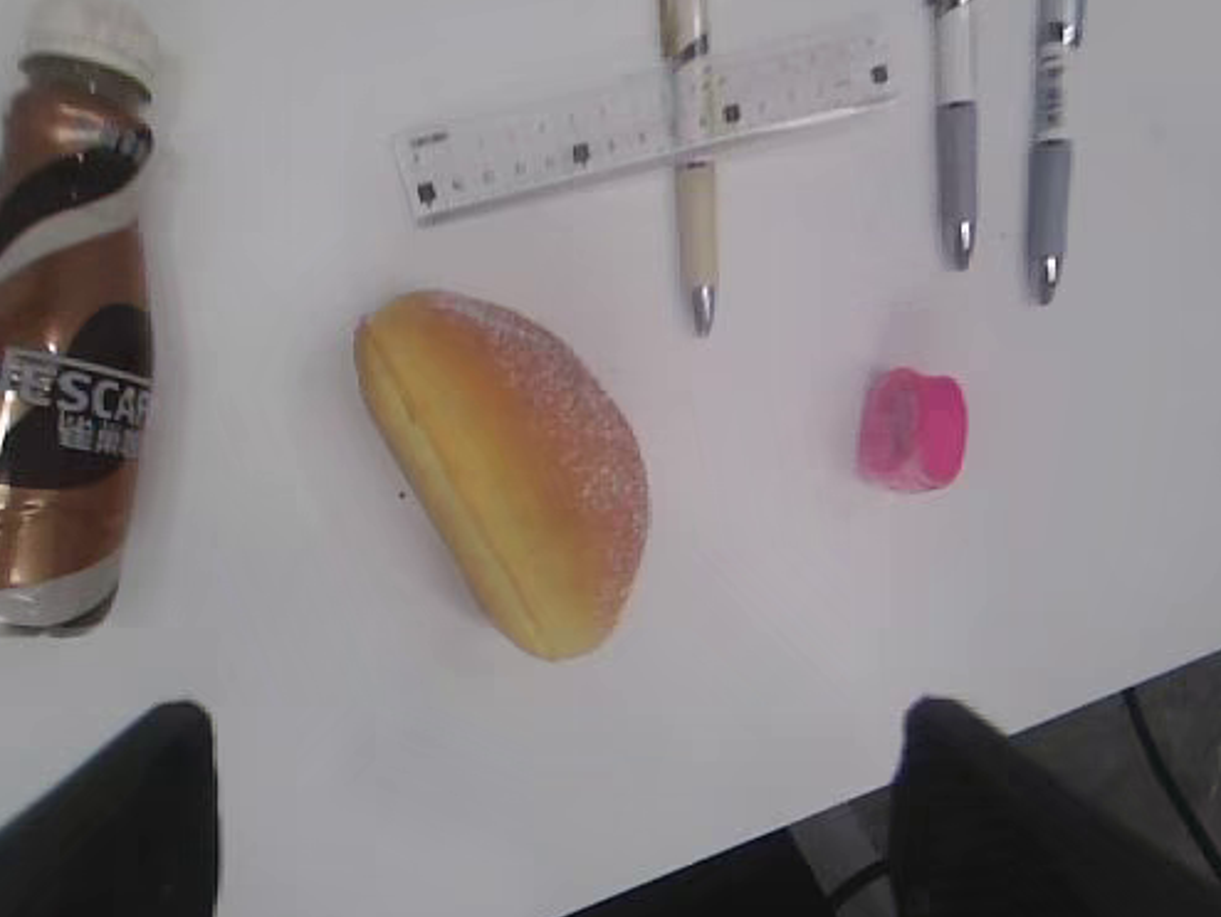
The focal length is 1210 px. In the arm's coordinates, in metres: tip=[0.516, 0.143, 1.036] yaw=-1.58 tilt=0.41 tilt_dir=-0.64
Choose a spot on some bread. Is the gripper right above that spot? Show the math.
Bread: at (515, 448)
Spot straight below the gripper: (334, 539)
Offset right in the picture ≈ 0.042 m
Offset up in the picture ≈ 0.029 m
Picture right, in the arm's axes = (cos(yaw), sin(yaw)) = (cos(-1.58), sin(-1.58)) = (-0.009, -1.000)
Picture up, in the arm's axes = (-sin(yaw), cos(yaw)) = (1.000, -0.009)
Move = offset right · picture right + offset up · picture up = 0.042 · (-0.009, -1.000) + 0.029 · (1.000, -0.009) = (0.029, -0.042) m
New position = tip + move = (0.516, 0.143) + (0.029, -0.042) = (0.545, 0.101) m
Distance to move = √(0.029² + (-0.042)²) = 0.051 m
Lined up (within 0.02 m)? 0.051 ≥ 0.02, so no
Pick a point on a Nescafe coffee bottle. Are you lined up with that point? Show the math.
Nescafe coffee bottle: at (25, 396)
Spot straight below the gripper: (334, 539)
Offset right in the picture ≈ -0.078 m
Offset up in the picture ≈ 0.041 m
Picture right, in the arm's axes = (cos(yaw), sin(yaw)) = (cos(-1.58), sin(-1.58)) = (-0.009, -1.000)
Picture up, in the arm's axes = (-sin(yaw), cos(yaw)) = (1.000, -0.009)
Move = offset right · picture right + offset up · picture up = -0.078 · (-0.009, -1.000) + 0.041 · (1.000, -0.009) = (0.042, 0.078) m
New position = tip + move = (0.516, 0.143) + (0.042, 0.078) = (0.558, 0.221) m
Distance to move = √(0.042² + 0.078²) = 0.089 m
Lined up (within 0.02 m)? 0.089 ≥ 0.02, so no
